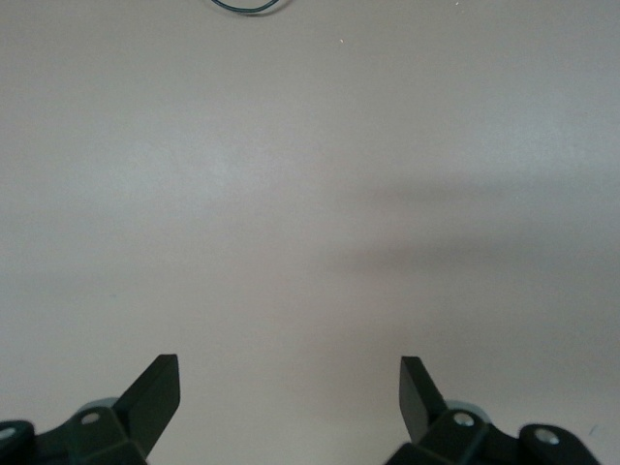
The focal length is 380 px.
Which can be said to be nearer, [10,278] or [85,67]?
[85,67]

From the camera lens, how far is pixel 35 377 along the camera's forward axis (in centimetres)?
61.3

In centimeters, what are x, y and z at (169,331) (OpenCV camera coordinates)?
(-22.7, 14.9, 59.1)

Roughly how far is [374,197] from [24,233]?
1.777ft

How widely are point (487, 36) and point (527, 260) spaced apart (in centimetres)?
31.9

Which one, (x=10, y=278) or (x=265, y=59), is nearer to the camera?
(x=265, y=59)

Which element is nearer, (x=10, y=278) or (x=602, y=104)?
(x=602, y=104)

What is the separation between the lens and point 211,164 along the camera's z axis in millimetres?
551

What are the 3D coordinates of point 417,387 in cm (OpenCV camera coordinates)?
(3.2, 4.7, 11.6)

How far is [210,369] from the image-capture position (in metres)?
0.596

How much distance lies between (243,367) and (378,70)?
1.605 feet

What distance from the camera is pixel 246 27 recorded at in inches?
20.77

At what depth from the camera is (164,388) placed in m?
0.130

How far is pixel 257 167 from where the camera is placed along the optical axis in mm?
549

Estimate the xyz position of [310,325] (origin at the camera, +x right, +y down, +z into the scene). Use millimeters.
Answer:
(-3, 135, 579)

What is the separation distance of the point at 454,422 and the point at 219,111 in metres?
0.530

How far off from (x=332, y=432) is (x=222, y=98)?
542 millimetres

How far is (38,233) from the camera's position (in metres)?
0.580

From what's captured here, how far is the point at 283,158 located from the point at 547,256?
41.0cm

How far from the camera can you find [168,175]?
557mm

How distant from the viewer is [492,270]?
551 millimetres
